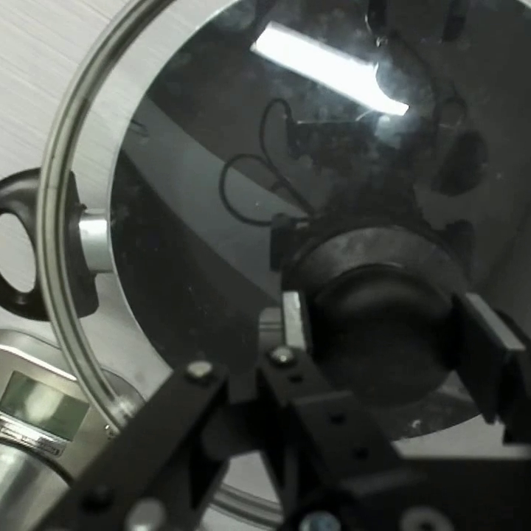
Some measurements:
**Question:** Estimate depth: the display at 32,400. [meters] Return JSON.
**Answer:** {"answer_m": 0.41}

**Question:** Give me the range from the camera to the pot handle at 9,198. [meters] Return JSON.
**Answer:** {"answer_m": 0.26}

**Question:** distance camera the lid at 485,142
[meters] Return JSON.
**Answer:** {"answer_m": 0.18}

